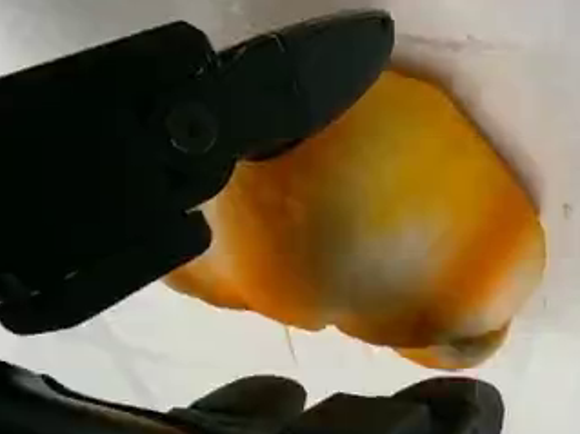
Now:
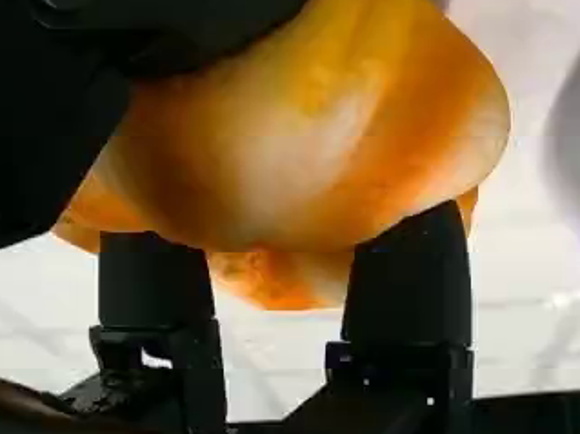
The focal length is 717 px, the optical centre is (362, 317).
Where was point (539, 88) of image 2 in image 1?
out of view
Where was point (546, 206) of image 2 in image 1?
out of view
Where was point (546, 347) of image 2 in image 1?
out of view
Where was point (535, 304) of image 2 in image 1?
out of view
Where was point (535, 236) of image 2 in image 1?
out of view
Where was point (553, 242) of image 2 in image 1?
out of view
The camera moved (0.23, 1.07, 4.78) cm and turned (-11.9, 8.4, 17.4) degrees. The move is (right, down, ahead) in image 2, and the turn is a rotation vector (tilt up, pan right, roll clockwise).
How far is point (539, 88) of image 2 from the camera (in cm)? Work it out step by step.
Match in image 1: out of view, so can't triangulate
Depth ≈ 18.6 cm
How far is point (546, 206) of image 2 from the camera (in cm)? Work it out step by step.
Match in image 1: out of view, so can't triangulate
Depth ≈ 24.6 cm
